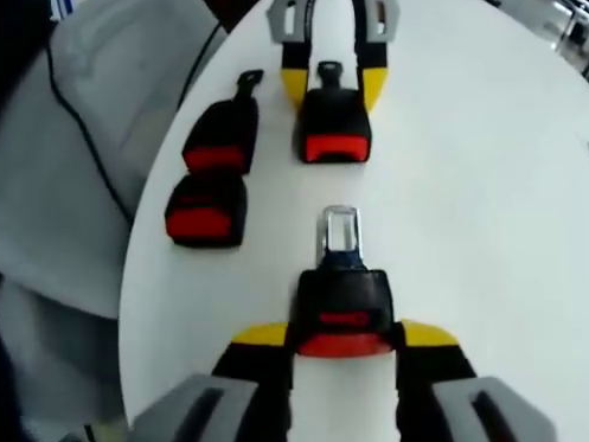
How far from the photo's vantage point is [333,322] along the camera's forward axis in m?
0.11

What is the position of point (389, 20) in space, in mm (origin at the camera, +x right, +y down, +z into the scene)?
(61, -145, 129)

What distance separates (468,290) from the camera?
0.425ft

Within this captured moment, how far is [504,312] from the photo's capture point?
11.8 centimetres

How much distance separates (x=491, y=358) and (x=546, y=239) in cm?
11.9

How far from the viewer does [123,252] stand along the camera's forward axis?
181 mm

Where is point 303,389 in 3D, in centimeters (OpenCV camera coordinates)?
(0.2, 9.5, 11.9)

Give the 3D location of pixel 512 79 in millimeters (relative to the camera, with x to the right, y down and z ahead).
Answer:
(343, -234, 242)

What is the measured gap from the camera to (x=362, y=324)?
0.11 metres

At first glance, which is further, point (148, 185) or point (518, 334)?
point (148, 185)

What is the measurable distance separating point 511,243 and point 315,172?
0.533 ft

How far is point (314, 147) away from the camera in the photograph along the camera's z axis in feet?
0.55

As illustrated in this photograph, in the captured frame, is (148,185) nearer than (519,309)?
No

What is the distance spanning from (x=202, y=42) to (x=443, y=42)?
1.315 ft

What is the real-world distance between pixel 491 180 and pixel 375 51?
0.14 meters

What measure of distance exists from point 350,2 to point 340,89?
1.448ft

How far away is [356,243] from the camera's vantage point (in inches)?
5.76

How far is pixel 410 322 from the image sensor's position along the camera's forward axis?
9.7 cm

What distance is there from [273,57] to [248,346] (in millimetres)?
314

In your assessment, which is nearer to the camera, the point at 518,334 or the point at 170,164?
the point at 518,334

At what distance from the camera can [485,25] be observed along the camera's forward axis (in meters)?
0.39
